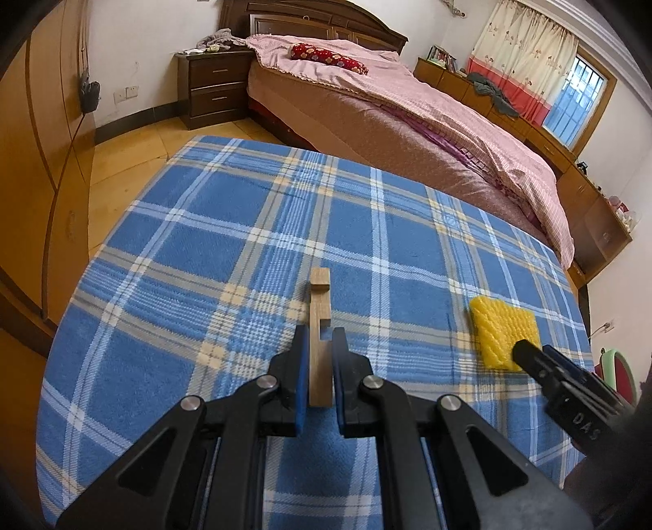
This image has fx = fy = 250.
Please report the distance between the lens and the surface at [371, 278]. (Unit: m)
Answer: 0.163
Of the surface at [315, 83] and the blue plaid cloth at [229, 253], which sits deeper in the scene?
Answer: surface at [315, 83]
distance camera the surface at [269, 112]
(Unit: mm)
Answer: 1225
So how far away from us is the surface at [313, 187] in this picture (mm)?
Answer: 206
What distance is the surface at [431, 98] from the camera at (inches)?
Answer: 45.5
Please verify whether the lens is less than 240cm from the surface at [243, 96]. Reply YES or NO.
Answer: YES
